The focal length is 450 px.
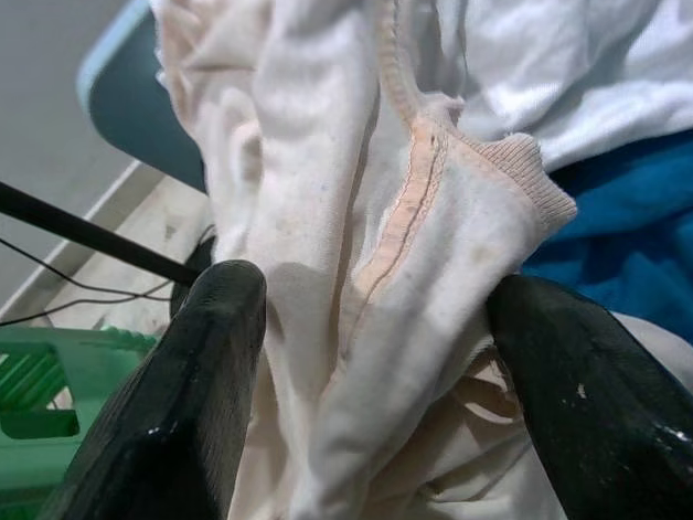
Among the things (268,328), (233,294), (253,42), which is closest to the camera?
(233,294)

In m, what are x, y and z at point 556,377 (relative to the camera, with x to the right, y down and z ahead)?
(0.034, 0.019, 0.072)

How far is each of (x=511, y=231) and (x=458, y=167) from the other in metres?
0.018

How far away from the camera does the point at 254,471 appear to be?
0.124m

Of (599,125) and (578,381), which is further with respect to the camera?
(599,125)

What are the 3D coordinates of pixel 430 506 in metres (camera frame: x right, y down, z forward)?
(0.022, 0.063, 0.113)

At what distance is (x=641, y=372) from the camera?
0.204ft

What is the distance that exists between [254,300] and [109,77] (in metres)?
0.271

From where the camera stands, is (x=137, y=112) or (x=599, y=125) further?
(x=137, y=112)

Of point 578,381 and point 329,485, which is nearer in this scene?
point 578,381

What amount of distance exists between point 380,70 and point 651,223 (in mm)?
94

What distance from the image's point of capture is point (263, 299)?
0.094 m

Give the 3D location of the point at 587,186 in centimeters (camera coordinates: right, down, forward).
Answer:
(7.4, -2.3, 13.5)

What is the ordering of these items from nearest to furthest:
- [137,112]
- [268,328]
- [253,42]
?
[268,328] < [253,42] < [137,112]

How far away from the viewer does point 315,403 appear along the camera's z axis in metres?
0.107

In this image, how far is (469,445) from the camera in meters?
0.105

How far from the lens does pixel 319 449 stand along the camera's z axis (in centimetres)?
10.1

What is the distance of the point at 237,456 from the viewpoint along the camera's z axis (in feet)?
0.257

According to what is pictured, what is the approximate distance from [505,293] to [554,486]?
3.5 cm

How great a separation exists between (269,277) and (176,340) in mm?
44

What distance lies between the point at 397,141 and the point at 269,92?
37 millimetres

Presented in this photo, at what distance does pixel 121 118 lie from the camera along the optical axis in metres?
0.303

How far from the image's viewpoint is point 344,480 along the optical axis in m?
0.099
